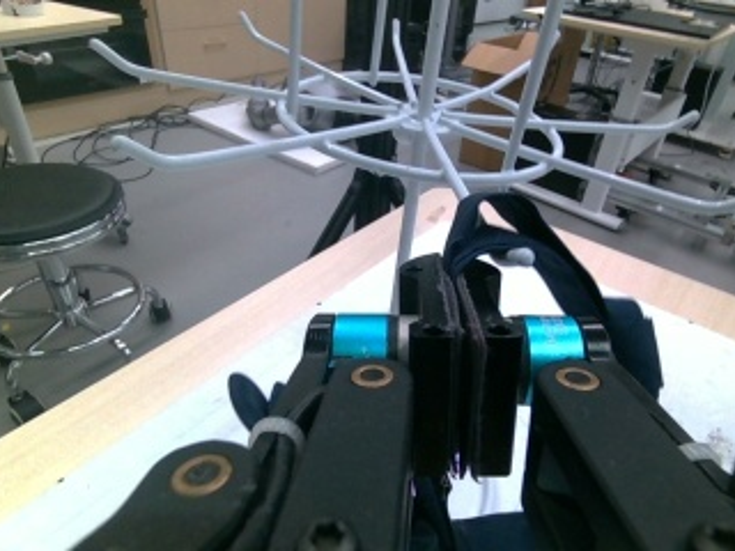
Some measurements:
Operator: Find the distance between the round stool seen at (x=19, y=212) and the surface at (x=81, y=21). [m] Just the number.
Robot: 0.573
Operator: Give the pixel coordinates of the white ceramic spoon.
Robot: not in this picture
